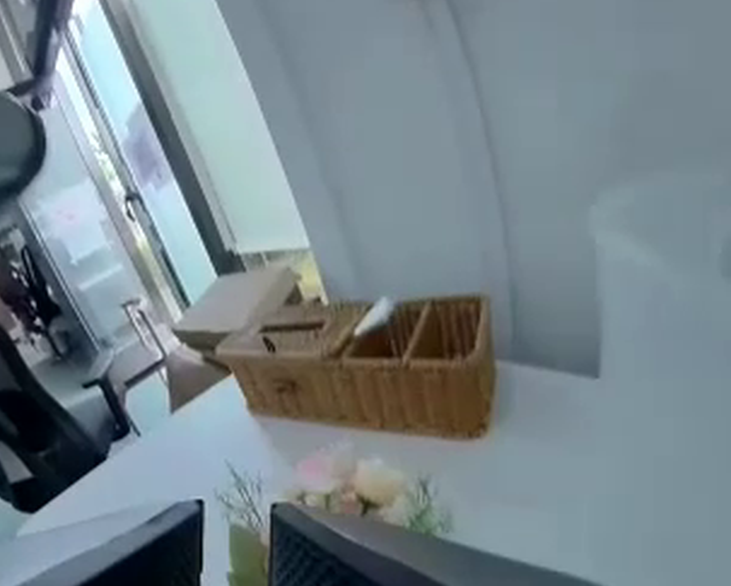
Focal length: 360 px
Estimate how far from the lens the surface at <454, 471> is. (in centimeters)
33.4 cm.

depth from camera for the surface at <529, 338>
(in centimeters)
59.1 cm.

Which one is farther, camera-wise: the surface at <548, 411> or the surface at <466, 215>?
The surface at <466, 215>.

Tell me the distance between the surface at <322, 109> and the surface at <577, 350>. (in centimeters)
56.0 cm.

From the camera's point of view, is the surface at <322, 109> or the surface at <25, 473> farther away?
The surface at <25, 473>.

